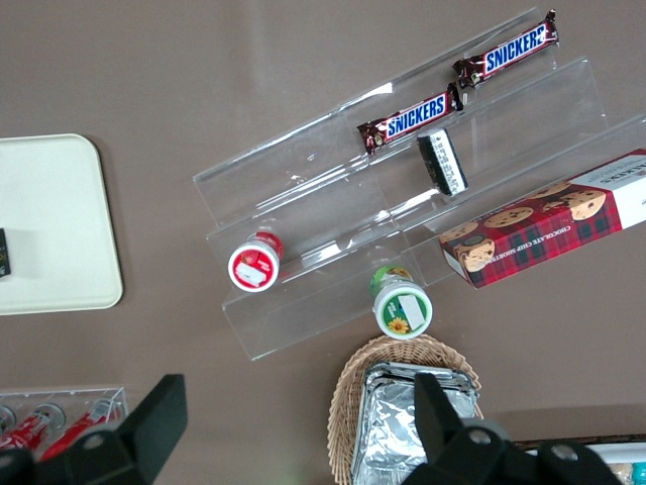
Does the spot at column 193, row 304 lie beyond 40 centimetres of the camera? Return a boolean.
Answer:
True
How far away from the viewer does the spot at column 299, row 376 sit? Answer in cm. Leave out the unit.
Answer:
62.1
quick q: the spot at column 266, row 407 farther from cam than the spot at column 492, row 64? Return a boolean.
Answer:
True
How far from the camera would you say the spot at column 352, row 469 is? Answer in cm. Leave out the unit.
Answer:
56.7
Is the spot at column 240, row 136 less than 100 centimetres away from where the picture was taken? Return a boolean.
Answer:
True
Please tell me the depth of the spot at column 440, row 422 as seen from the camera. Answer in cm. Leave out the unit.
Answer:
10.8
